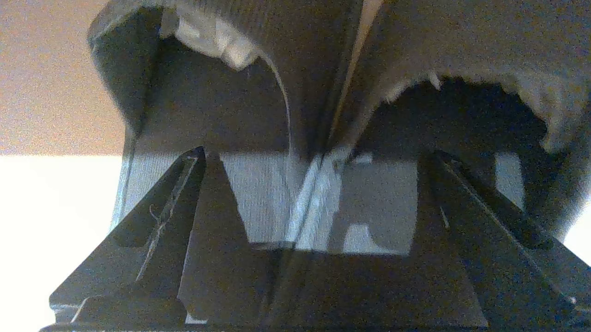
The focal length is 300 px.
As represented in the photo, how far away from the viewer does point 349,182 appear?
95 millimetres

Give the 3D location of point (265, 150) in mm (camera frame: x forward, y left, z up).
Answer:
(102, 11, 6)

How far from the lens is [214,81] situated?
0.105m

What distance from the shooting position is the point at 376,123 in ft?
0.322

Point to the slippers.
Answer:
(323, 92)

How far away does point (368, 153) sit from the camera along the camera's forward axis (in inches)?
3.81

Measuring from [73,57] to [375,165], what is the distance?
160 mm

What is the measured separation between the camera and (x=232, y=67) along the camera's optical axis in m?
0.105

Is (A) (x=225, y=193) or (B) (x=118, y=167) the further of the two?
(B) (x=118, y=167)

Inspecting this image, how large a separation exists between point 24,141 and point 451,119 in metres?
0.195

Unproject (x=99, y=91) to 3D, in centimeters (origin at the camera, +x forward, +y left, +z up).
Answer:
(14.7, 9.9, 3.8)

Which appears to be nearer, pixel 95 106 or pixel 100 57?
pixel 100 57

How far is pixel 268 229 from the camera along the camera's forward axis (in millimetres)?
96

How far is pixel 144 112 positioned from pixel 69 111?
71mm

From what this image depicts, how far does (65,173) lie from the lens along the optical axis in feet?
0.474

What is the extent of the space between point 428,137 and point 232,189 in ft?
0.220

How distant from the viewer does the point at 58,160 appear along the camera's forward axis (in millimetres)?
146
